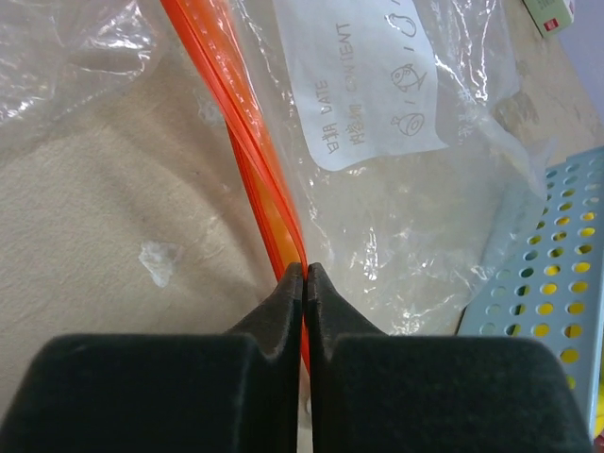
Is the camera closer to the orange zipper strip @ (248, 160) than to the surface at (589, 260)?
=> Yes.
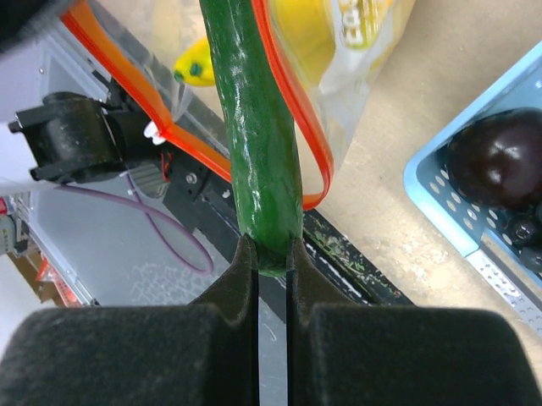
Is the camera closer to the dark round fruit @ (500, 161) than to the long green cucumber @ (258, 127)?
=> No.
